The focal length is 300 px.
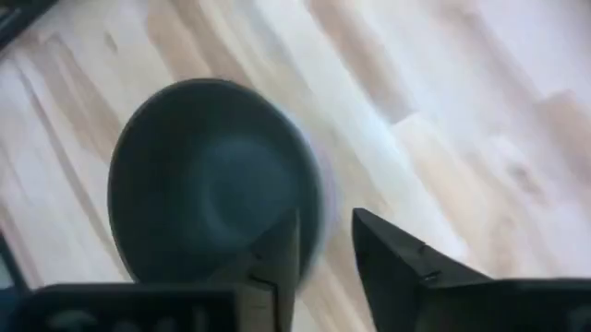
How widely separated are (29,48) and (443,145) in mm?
539

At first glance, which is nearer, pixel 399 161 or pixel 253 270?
pixel 253 270

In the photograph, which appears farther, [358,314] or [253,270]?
[358,314]

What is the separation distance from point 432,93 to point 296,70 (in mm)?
145

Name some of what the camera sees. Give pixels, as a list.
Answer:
- top black bowl (208, 180)

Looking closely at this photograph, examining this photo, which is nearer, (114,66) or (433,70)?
(433,70)

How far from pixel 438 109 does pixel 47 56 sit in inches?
19.46

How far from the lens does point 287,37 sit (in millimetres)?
334

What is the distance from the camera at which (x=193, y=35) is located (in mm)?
356

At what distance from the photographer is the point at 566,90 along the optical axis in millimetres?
283

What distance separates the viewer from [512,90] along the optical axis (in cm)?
29.2

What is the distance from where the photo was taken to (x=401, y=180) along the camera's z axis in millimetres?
310

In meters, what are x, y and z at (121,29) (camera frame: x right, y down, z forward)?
(-0.221, -0.175, 0.375)

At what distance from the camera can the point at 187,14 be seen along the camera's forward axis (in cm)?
35.7

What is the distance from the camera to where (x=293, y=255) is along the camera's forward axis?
8.1 cm

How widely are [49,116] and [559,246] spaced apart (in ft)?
1.994

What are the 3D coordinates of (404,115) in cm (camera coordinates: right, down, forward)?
(11.2, -5.4, 31.0)

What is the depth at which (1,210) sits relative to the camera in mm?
409
